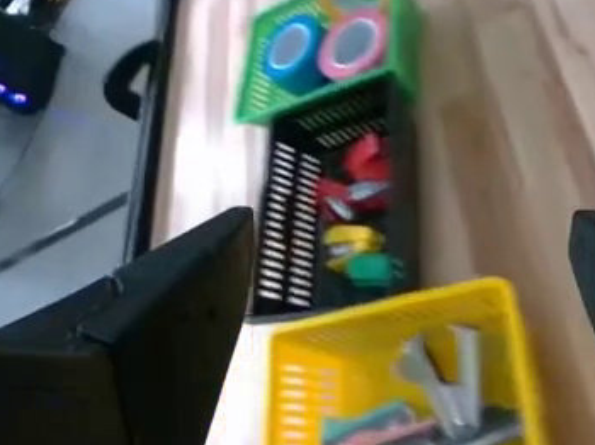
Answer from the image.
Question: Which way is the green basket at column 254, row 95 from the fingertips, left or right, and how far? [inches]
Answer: left by 4.1 inches

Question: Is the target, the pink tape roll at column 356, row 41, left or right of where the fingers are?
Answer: left

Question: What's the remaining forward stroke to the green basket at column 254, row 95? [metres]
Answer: 0.348 metres

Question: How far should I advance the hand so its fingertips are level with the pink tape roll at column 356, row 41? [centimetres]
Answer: 30.4 centimetres

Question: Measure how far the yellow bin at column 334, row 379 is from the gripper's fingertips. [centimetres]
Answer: 25.9 centimetres

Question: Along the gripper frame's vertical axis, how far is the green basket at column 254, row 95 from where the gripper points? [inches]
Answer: down by 2.3 inches

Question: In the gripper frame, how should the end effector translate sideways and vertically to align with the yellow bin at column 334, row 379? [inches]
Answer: left by 1.2 inches; down by 7.6 inches

